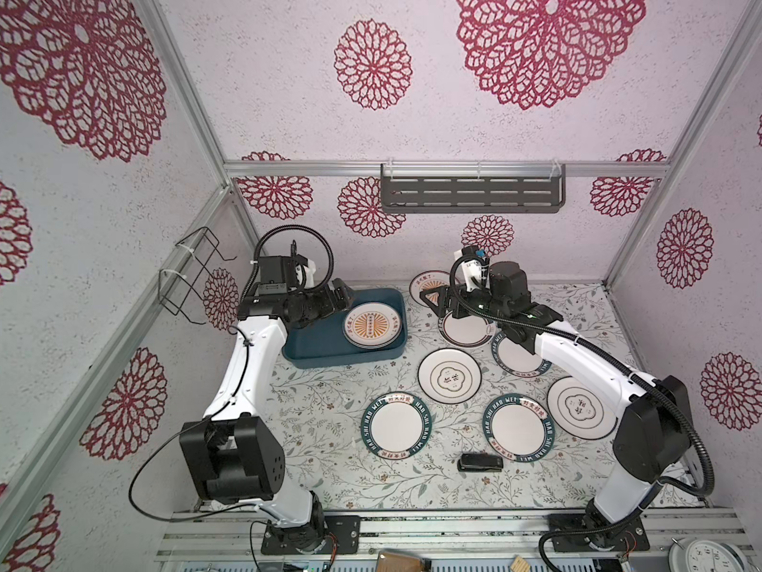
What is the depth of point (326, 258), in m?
0.692
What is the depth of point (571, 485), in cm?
82.4
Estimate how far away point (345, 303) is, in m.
0.746
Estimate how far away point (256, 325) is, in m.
0.551
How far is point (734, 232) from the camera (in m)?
0.784
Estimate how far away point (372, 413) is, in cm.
92.5
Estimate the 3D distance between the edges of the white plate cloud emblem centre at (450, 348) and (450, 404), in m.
0.173
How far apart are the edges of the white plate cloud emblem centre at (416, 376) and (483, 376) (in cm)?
18.6
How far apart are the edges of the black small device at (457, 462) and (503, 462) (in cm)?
10.7
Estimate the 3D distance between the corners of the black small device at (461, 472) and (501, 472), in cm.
9.4
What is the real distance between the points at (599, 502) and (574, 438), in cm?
24.6
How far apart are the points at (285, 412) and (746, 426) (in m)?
1.076
